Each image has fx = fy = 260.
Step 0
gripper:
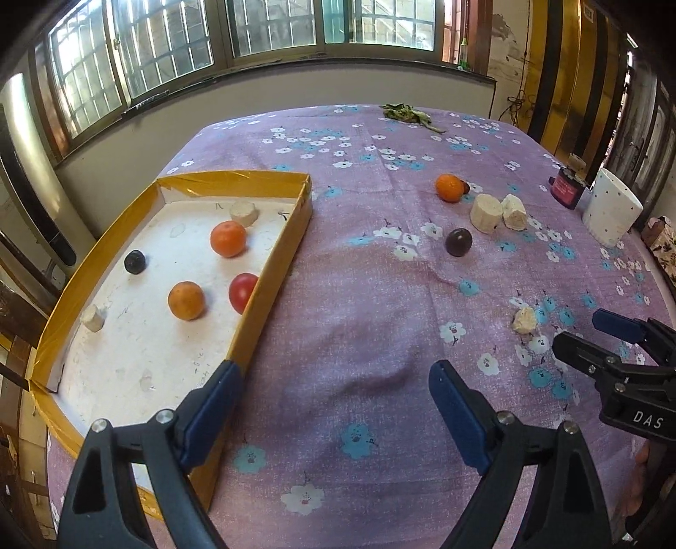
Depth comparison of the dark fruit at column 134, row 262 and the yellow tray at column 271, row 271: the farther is the dark fruit.
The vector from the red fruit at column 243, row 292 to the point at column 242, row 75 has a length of 124 cm.
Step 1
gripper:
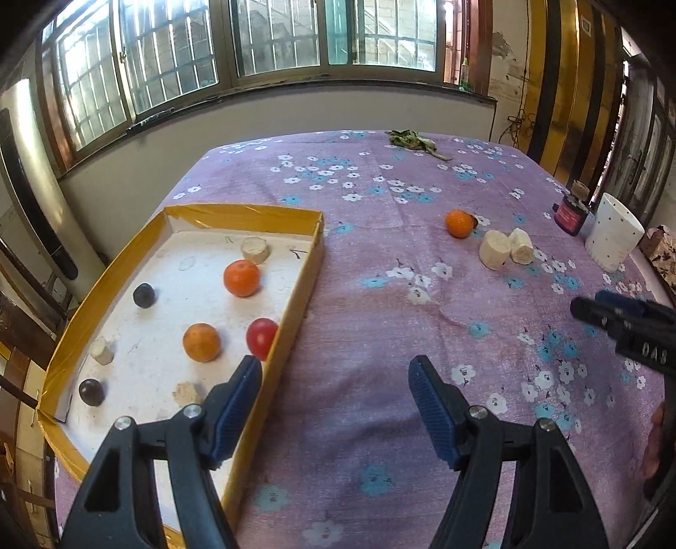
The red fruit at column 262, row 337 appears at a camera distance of 18 cm.
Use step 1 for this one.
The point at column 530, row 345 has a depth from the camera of 19 cm.
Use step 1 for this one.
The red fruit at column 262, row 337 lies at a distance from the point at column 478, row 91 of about 151 cm.
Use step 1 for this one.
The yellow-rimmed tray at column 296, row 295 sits 19 cm from the camera.
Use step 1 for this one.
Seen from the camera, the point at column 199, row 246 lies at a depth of 29 cm.
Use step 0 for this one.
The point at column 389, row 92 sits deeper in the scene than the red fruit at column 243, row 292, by 79 cm.
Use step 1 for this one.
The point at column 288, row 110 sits 100 cm from the camera.
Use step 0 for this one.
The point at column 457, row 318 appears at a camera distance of 19 cm.
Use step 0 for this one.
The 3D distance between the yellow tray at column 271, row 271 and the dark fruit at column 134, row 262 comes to 17 cm.
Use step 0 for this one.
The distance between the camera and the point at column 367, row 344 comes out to 18 cm.
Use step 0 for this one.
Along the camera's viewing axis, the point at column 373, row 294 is 21 cm out.
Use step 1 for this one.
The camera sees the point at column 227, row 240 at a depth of 29 cm.
